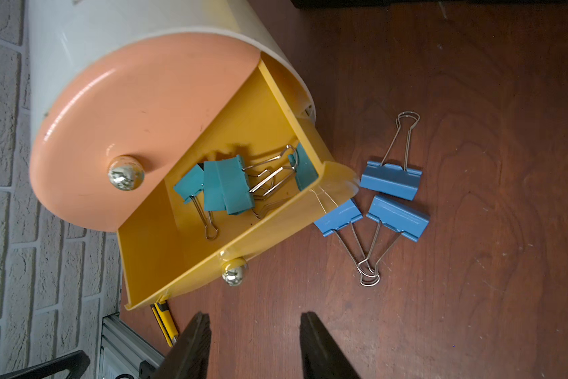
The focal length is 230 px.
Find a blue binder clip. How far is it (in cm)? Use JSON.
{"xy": [393, 180], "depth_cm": 23.1}
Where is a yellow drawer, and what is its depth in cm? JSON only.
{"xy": [164, 234], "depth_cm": 27.7}
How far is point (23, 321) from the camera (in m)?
0.49
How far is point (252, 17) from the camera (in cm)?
14.9
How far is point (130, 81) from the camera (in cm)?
11.8
